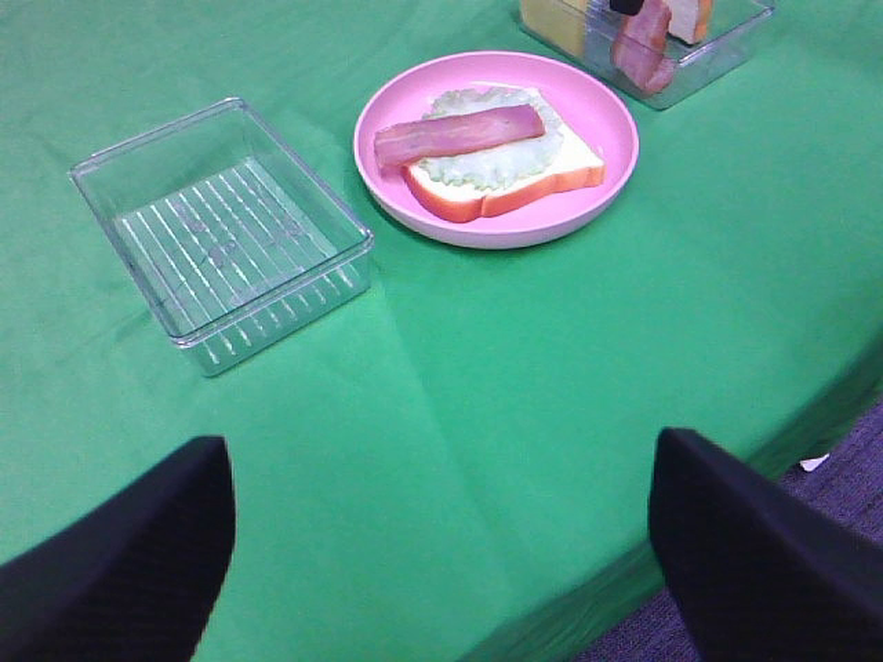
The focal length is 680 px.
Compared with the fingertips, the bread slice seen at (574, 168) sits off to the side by 104 mm to the right.
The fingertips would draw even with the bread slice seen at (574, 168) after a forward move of 394 mm.
